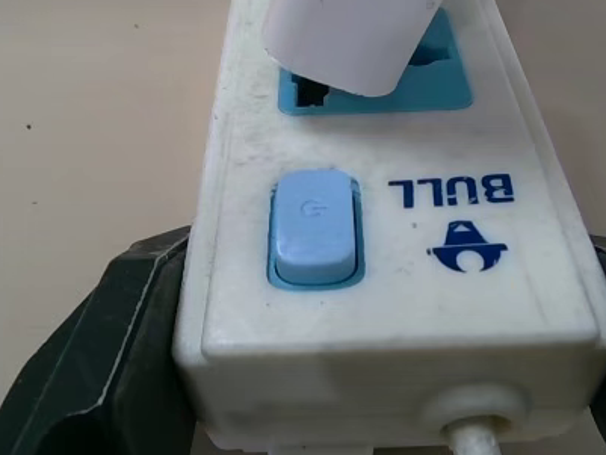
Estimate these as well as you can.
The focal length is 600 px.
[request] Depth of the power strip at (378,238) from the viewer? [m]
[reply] 0.079 metres.
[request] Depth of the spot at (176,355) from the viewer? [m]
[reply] 0.073 metres.
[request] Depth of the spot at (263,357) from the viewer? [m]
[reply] 0.071 metres.
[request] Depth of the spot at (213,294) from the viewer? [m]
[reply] 0.075 metres.
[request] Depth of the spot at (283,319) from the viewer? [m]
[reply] 0.073 metres.
